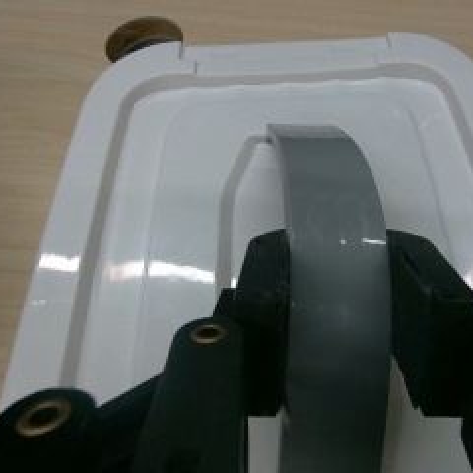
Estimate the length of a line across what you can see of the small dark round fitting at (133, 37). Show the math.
Actual size ≈ 4.8 cm
Edge pixels: (104, 46), (176, 24)
Apparent size = √((176 − 104)² + (46 − 24)²) = 75 px
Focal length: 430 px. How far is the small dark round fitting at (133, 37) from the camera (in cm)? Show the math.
Depth = focal length × actual size / apparent size = 430 × 4.8 / 75 = 27.5 cm
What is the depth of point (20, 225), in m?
0.22
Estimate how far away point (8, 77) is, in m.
0.26
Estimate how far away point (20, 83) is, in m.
0.26
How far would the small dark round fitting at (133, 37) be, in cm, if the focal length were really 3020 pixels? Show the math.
Depth = focal length × actual size / apparent size = 3020 × 4.8 / 75 = 193.3 cm
